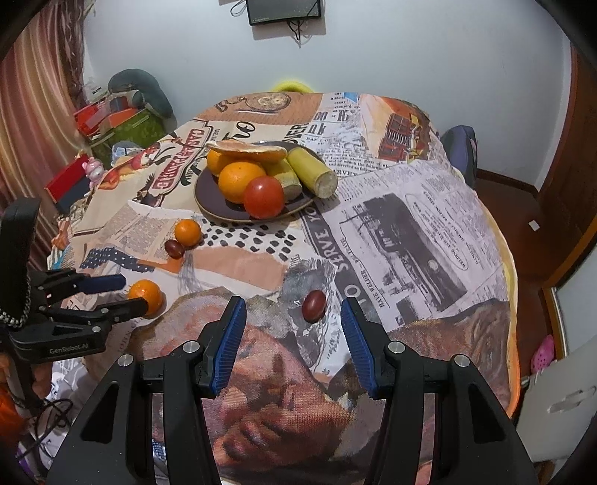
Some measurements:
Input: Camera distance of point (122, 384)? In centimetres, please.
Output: 4.6 cm.
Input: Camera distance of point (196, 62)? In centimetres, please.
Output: 103.5 cm.
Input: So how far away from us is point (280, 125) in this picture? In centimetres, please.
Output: 50.3 cm.
